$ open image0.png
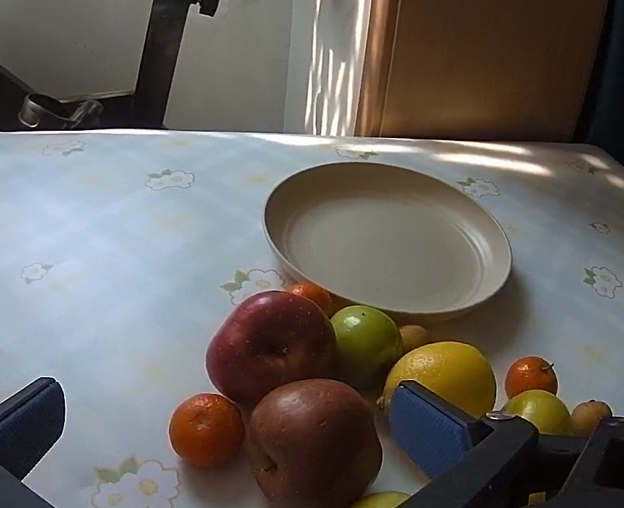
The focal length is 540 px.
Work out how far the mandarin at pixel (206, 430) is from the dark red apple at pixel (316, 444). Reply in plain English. The dark red apple at pixel (316, 444) lies at a distance from the mandarin at pixel (206, 430) of about 0.060 m.
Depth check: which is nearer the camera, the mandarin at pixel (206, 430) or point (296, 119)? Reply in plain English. Of the mandarin at pixel (206, 430) and point (296, 119), the one in front from the camera's view is the mandarin at pixel (206, 430).
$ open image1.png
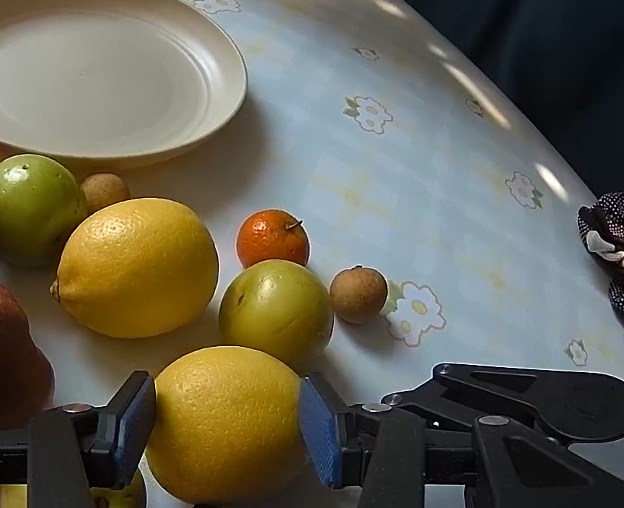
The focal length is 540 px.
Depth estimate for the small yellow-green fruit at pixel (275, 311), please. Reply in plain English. The depth of the small yellow-green fruit at pixel (275, 311) is 0.205 m.
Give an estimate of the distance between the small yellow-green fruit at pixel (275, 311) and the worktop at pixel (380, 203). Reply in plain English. The worktop at pixel (380, 203) lies at a distance from the small yellow-green fruit at pixel (275, 311) of about 0.153 m.
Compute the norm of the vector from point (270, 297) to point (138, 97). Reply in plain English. Measured point to point, point (270, 297) and point (138, 97) are 0.169 m apart.
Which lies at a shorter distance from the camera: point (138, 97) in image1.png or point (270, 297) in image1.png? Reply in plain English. Of point (138, 97) in image1.png and point (270, 297) in image1.png, the shallower in depth is point (270, 297) in image1.png.
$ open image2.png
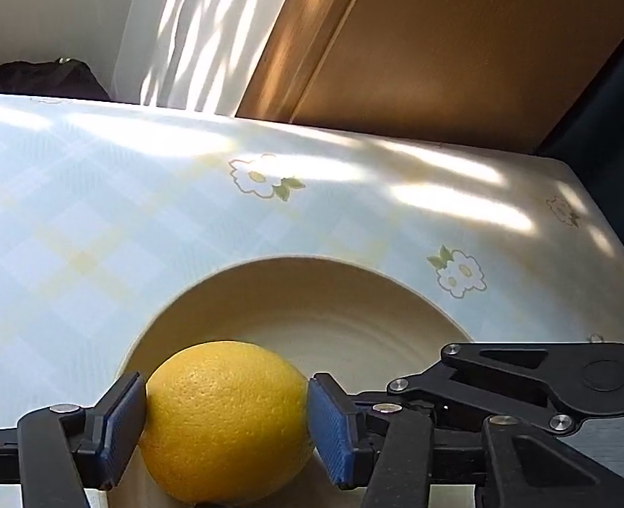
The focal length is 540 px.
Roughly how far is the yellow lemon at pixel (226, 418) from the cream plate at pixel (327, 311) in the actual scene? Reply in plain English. Between the yellow lemon at pixel (226, 418) and the cream plate at pixel (327, 311), the distance is 0.115 m.
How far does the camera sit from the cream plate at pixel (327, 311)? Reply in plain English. The z-distance from the camera to the cream plate at pixel (327, 311) is 0.252 m.
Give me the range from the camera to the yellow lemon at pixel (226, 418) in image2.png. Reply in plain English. Along the camera's viewing axis, the yellow lemon at pixel (226, 418) in image2.png is 0.144 m out.
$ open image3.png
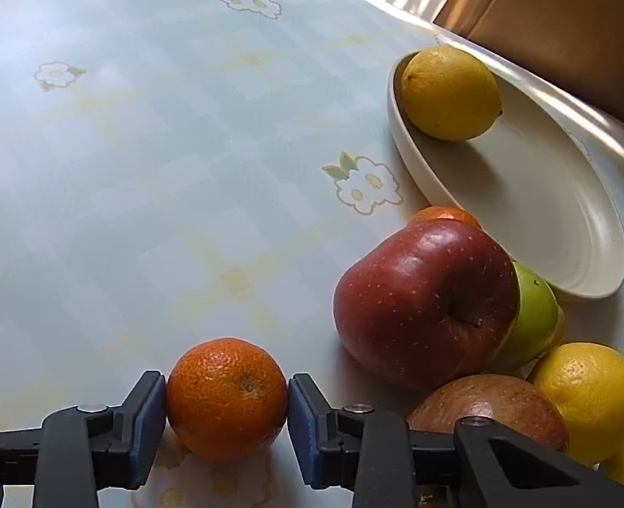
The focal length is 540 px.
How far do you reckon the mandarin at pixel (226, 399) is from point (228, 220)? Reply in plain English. The distance from the mandarin at pixel (226, 399) to point (228, 220) is 0.100 m.
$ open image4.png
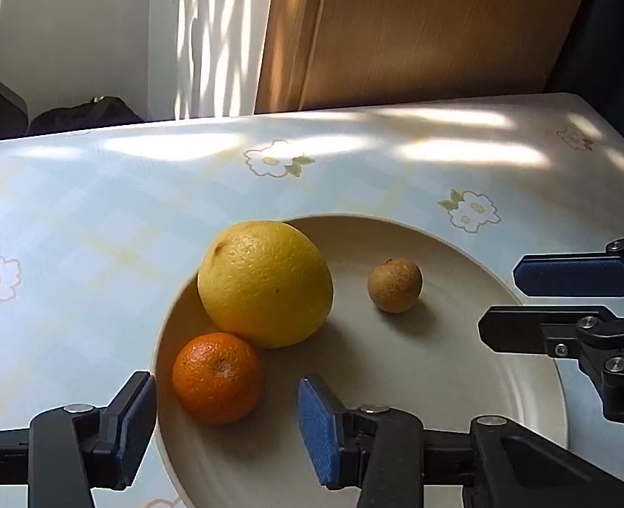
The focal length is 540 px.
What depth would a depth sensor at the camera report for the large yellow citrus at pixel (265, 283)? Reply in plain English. From where the picture was taken, the large yellow citrus at pixel (265, 283) is about 0.219 m away.
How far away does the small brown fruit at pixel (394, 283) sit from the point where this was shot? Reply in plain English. In camera coordinates, the small brown fruit at pixel (394, 283) has a depth of 0.268 m.
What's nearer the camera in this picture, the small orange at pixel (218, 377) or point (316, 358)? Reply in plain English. Comparing the small orange at pixel (218, 377) with point (316, 358), the nearer to the camera is the small orange at pixel (218, 377).
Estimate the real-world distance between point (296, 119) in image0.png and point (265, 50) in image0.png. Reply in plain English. Measured point to point, point (296, 119) in image0.png and point (265, 50) in image0.png are 0.191 m apart.
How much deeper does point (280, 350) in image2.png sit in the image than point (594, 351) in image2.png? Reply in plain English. Subtracting the depth of point (594, 351) in image2.png from that of point (280, 350) in image2.png gives 0.059 m.
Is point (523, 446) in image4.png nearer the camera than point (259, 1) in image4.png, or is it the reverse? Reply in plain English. Between point (523, 446) in image4.png and point (259, 1) in image4.png, the lens is nearest to point (523, 446) in image4.png.
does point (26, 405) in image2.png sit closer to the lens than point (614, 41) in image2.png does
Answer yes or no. Yes
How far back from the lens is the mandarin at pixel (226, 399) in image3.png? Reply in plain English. From the lens, the mandarin at pixel (226, 399) in image3.png is about 0.139 m away.
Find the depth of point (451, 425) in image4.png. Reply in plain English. From where the picture was taken, point (451, 425) in image4.png is about 0.247 m away.
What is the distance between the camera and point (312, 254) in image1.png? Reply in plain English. From the lens, point (312, 254) in image1.png is about 0.287 m away.
